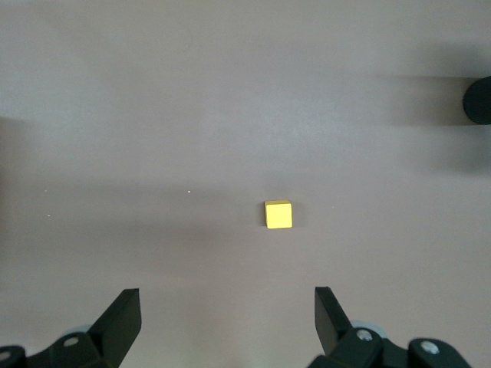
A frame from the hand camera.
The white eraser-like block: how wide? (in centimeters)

White eraser-like block not visible

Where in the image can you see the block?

(277, 214)

